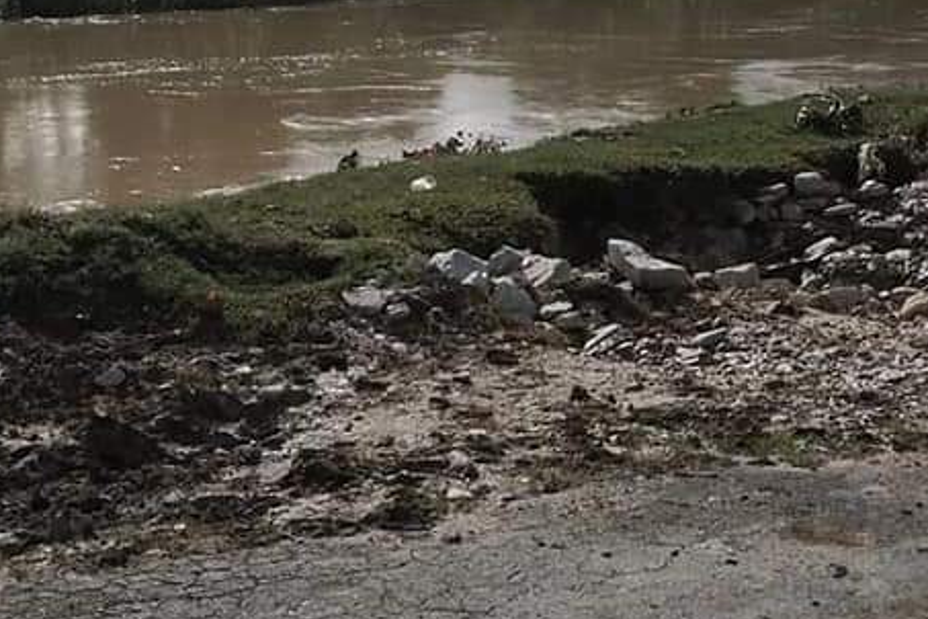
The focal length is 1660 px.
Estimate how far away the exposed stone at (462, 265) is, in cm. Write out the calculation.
Endpoints: (431, 257), (487, 281)
Real size ≈ 27.5 cm
Apparent size = √((487 - 431)² + (281 - 257)²) = 61 px
Depth = focal length · real size / apparent size = 1660 · 27.5 / 61 = 748.4 cm
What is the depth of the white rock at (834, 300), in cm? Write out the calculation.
Endpoints: (805, 302), (873, 297)
Real size ≈ 33.8 cm
Apparent size = √((873 - 805)² + (302 - 297)²) = 68 px
Depth = focal length · real size / apparent size = 1660 · 33.8 / 68 = 825.1 cm
